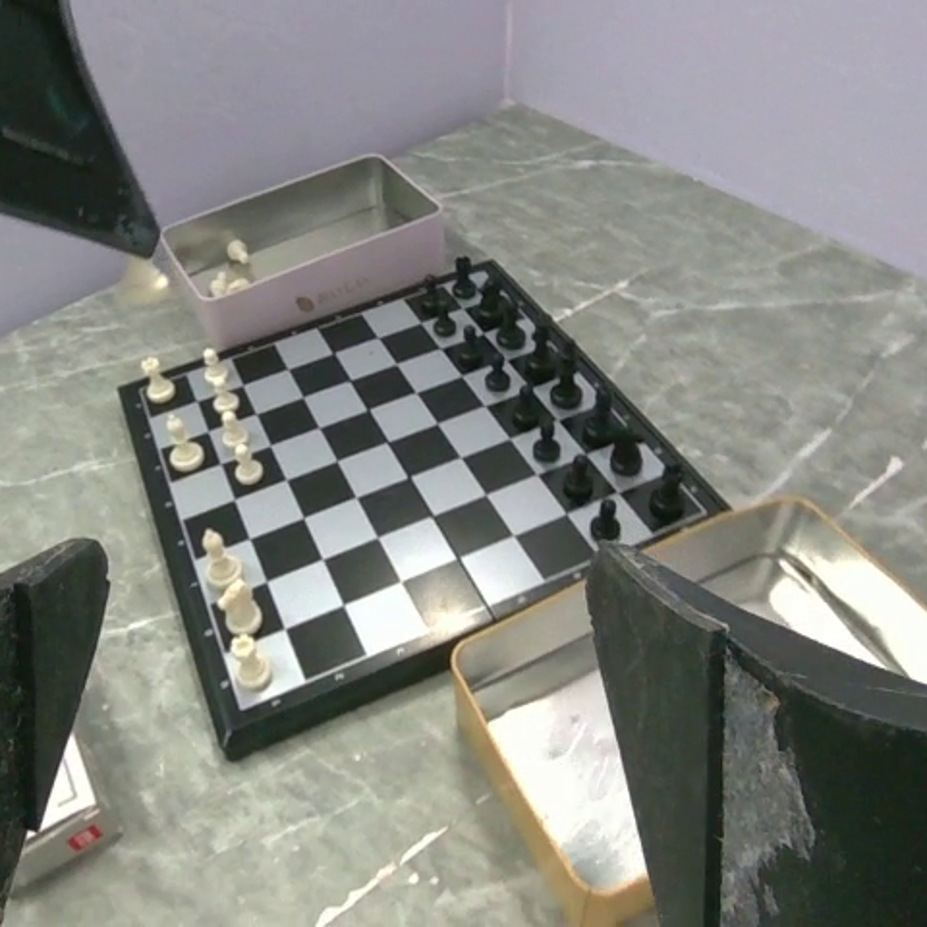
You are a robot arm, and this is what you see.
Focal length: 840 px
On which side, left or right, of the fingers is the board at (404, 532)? Right, I think.
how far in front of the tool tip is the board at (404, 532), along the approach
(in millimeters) Approximately 178 mm.
